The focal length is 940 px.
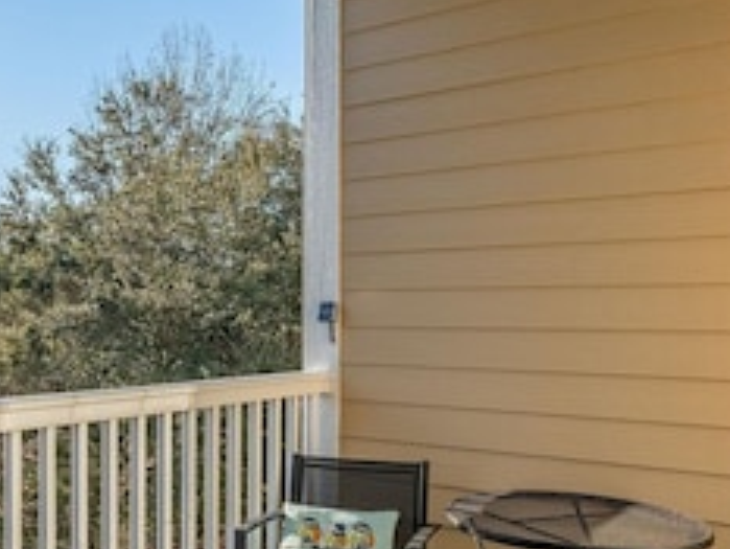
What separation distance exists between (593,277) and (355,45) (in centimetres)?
143

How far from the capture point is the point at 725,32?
12.0 feet

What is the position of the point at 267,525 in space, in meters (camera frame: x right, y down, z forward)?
(-0.39, 1.00, 3.69)

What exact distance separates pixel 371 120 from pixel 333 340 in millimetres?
953

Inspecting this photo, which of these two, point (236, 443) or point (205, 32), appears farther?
point (205, 32)

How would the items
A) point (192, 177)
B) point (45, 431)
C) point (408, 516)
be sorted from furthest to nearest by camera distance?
point (192, 177), point (408, 516), point (45, 431)

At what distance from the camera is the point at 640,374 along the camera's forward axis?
3.69 meters

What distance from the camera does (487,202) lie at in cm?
396

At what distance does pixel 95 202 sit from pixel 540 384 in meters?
4.90

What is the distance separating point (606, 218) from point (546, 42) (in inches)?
27.9

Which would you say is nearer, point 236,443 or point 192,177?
point 236,443

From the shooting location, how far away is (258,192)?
297 inches

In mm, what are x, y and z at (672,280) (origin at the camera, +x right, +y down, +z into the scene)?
(1016, 41, 3666)

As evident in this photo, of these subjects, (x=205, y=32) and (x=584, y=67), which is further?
(x=205, y=32)

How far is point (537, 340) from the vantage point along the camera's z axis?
3.84m

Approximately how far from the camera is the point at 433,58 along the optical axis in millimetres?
4112

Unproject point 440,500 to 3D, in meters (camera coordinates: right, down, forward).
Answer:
(0.28, 0.93, 3.96)

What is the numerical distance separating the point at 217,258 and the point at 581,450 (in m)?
4.16

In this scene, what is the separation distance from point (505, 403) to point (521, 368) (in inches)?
5.8

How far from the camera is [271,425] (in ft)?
12.8

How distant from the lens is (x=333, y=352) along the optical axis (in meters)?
4.19

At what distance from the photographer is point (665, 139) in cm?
370

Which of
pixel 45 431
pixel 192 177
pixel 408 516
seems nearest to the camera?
pixel 45 431
